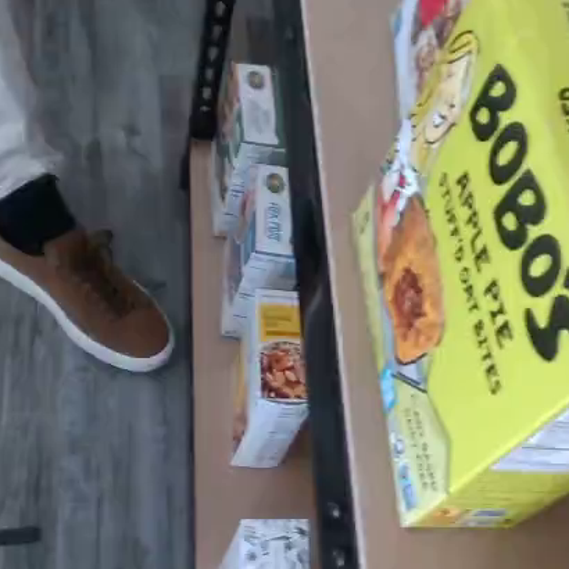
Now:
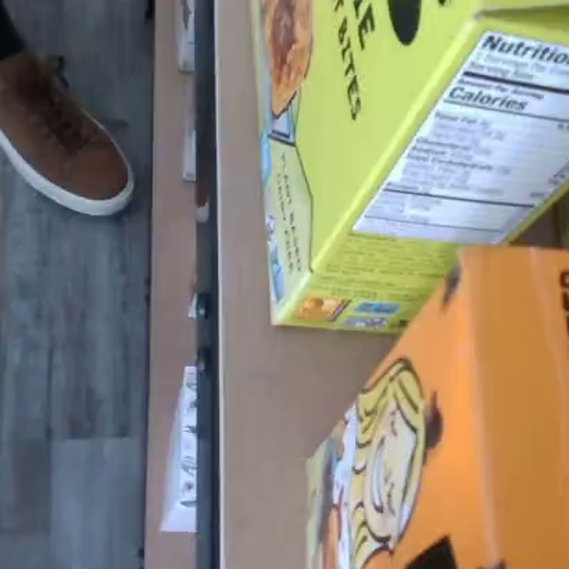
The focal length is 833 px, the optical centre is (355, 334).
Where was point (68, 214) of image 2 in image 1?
[114, 371]
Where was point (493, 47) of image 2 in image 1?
out of view
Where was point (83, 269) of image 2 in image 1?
[128, 423]
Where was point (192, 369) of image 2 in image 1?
[250, 523]
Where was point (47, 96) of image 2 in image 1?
[97, 266]
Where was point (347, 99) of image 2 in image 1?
[485, 377]
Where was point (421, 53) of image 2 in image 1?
[560, 371]
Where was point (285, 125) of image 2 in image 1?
[414, 374]
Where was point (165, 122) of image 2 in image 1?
[203, 284]
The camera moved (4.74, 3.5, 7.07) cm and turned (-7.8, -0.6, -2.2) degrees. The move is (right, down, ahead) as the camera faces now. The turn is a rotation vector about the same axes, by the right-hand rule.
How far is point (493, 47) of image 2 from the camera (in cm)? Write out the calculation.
Match in image 1: out of view, so can't triangulate
Estimated depth ~ 14.8 cm
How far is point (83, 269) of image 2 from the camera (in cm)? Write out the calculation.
Match in image 1: (128, 423)
Lens distortion: small
Without the rotation = (128, 423) rotated by (7.8, 0.6, 2.2) degrees = (137, 301)
Parallax in x = 137 - 83 = 54 px
Pixels from centre = 137 - 355 = -218 px
Depth = (focal length * move right - pixels from centre * move ahead) / parallax = (833 * 4.74 - (-218) * 7.07) / 54 = (3948.42 - (-1541.26)) / 54 = 5489.68 / 54 = 101.7 cm
